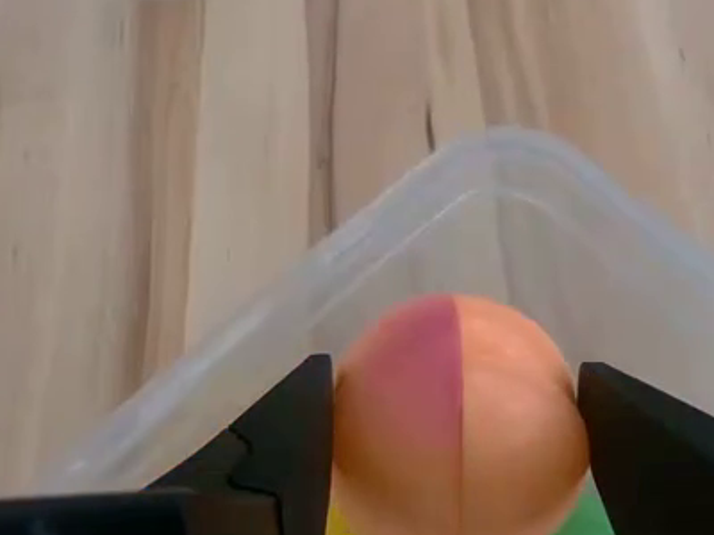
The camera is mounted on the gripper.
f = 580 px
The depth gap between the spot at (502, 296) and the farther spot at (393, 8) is 2.1 in.
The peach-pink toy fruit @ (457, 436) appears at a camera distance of 3.6 in.
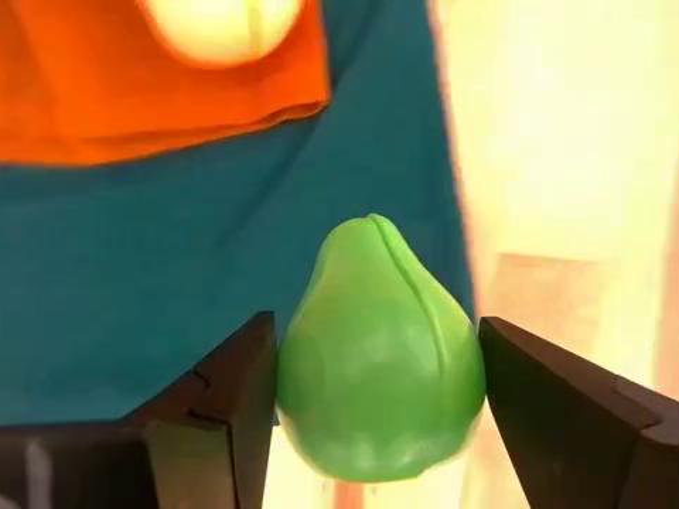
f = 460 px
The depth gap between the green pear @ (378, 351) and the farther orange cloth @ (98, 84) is 2.7 in.
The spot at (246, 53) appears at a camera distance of 5.9 in.
